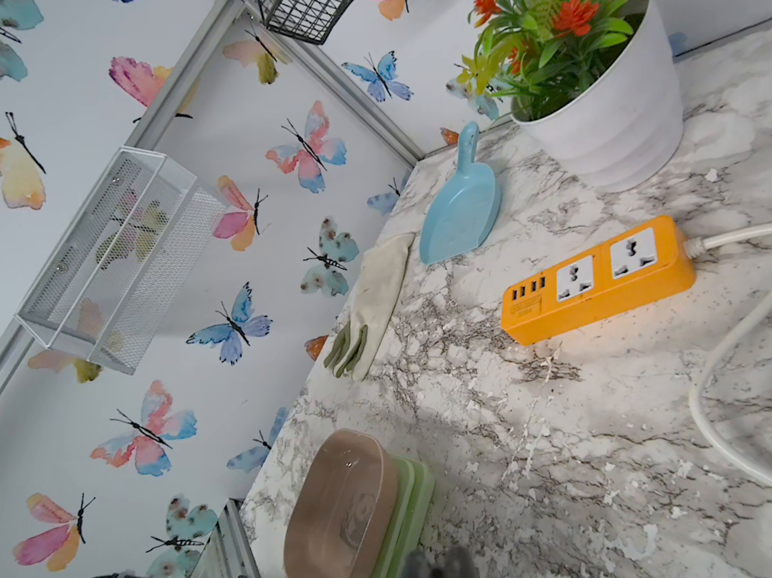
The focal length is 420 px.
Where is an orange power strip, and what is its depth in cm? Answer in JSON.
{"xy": [631, 271], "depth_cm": 32.2}
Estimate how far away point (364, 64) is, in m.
0.73
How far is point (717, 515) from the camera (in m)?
0.24
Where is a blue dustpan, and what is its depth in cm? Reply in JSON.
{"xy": [462, 213], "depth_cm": 61.0}
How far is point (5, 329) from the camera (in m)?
0.61
